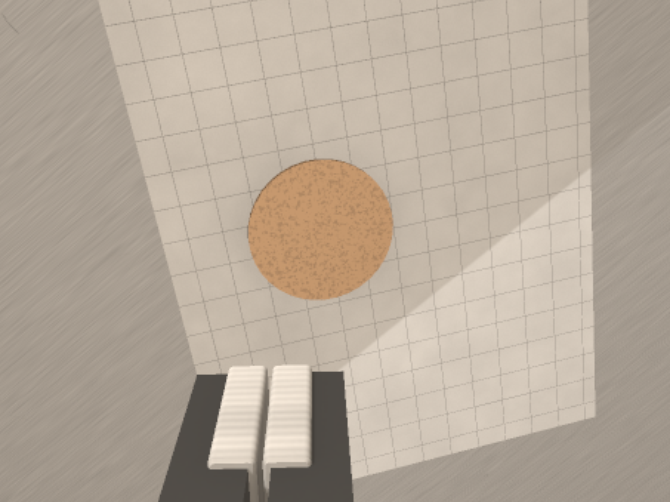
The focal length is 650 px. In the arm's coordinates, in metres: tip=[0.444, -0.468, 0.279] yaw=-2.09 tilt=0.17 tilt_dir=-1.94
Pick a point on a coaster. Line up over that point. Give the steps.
Coaster: at (320, 228)
Going straight down, the gripper lands at: (224, 148)
Error right in the picture ~ 0.055 m
Error up in the picture ~ -0.052 m
Picture right, in the arm's axes = (cos(yaw), sin(yaw)) = (cos(-2.09), sin(-2.09)) = (-0.496, -0.868)
Picture up, in the arm's axes = (-sin(yaw), cos(yaw)) = (0.868, -0.496)
Move = error right * picture right + error up * picture up = 0.055 * (-0.496, -0.868) + (-0.052) * (0.868, -0.496) = (-0.072, -0.022) m
Goal = tip + move = (0.444, -0.468) + (-0.072, -0.022) = (0.372, -0.490) m
Length of the move = sqrt((-0.072)**2 + (-0.022)**2) = 0.075 m
Already lined up (within 0.02 m)? 0.075 >= 0.02, so no
